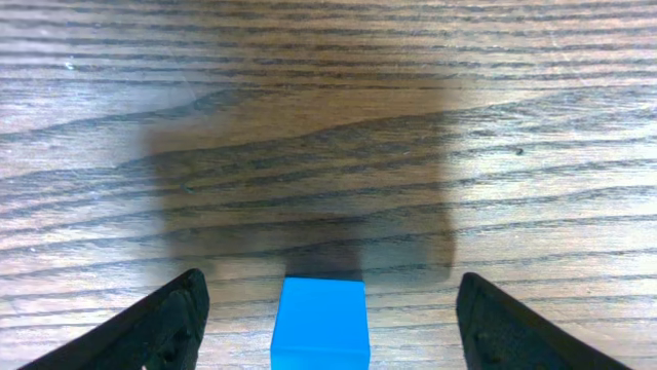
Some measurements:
How far into the scene is the blue cube near column 320, row 328, counting from the camera?
A) 3.6 in
B) 2.1 in

A)

Next: pixel column 364, row 250 or pixel column 320, row 71, which is closer to the camera?
A) pixel column 364, row 250
B) pixel column 320, row 71

B)

What's the camera's distance to pixel column 294, row 153?
A) 2.4 in
B) 5.1 in
C) 1.6 in
D) 3.5 in

D)

